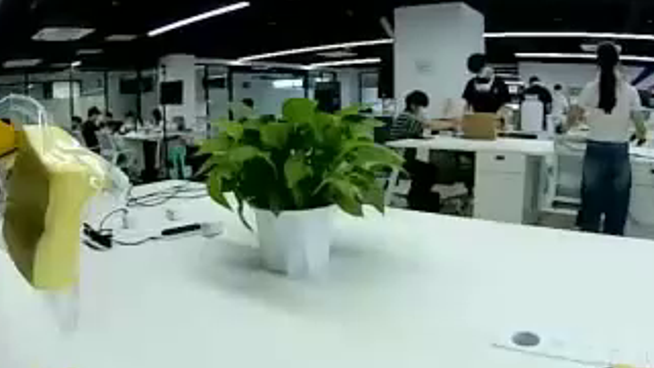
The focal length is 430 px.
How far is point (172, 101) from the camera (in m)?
5.642
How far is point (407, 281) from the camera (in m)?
0.769
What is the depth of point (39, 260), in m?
0.205
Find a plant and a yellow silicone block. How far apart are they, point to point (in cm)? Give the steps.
Plant: pixel (311, 160), depth ≈ 73.6 cm
Yellow silicone block: pixel (52, 180), depth ≈ 20.3 cm
Gap in the image plane ≈ 11.8 cm
Depth gap = 73.6 − 20.3 = 53.3 cm
Distance = √(gap in the image plane² + depth gap²) = √(11.8² + 53.3²) = 54.6 cm
